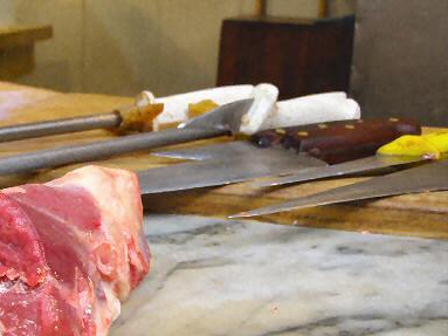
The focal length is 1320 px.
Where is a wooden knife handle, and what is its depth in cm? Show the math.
Location: (339, 137)
Opposite edges: (254, 141), (420, 131)
Apparent size = sqrt((420 - 254)^2 + (141 - 131)^2) = 166 px
True size ≈ 13.4 cm
Depth = focal length * true size / apparent size = 1320 * 13.4 / 166 = 106.6 cm
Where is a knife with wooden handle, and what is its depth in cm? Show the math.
Location: (273, 153)
Opposite edges: (142, 179), (418, 125)
Apparent size = sqrt((418 - 142)^2 + (179 - 125)^2) = 281 px
True size ≈ 22.3 cm
Depth = focal length * true size / apparent size = 1320 * 22.3 / 281 = 104.8 cm
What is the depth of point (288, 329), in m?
0.799
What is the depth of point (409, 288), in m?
0.850
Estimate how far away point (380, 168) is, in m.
1.037
